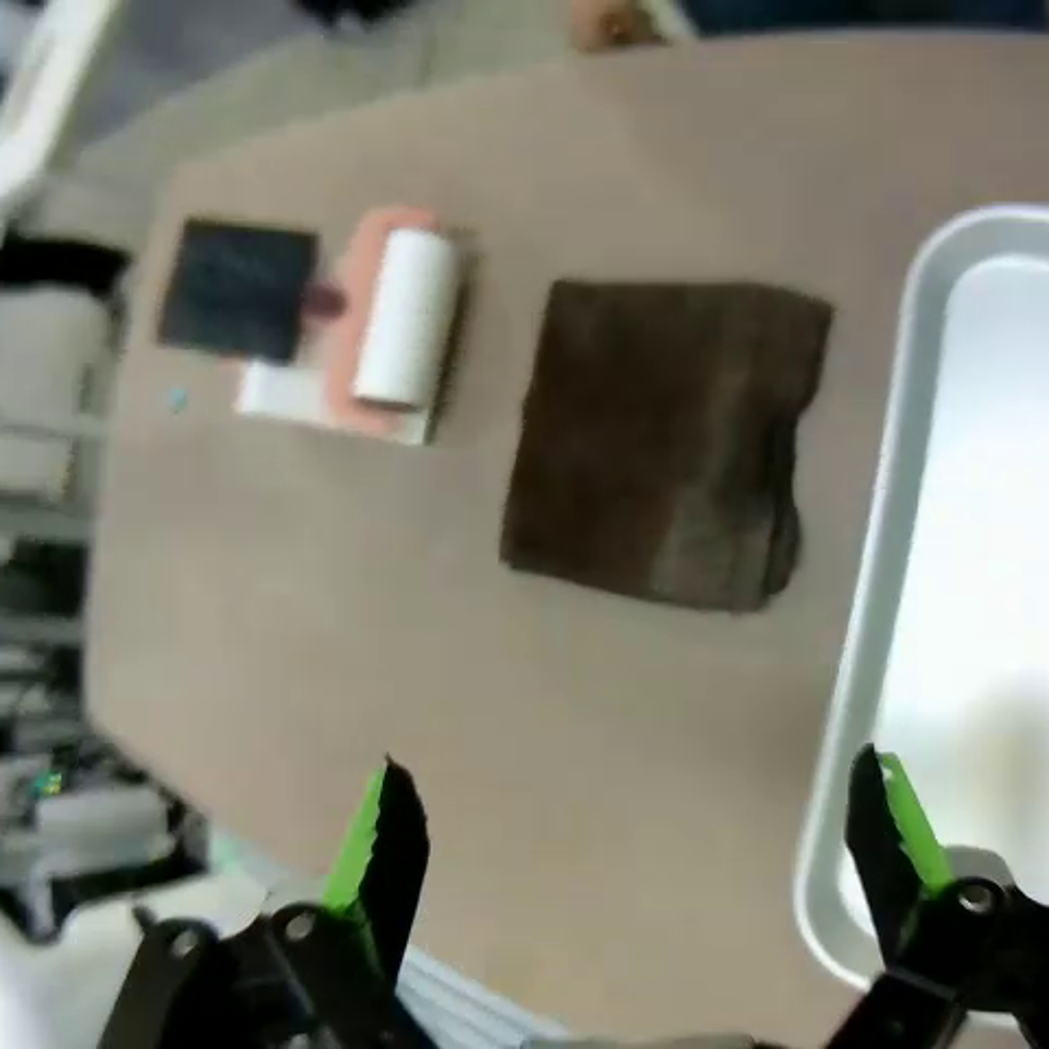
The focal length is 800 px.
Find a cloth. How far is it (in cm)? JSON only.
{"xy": [669, 438], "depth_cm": 39.3}
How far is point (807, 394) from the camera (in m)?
0.369
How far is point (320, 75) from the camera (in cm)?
198.1
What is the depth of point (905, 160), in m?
0.354
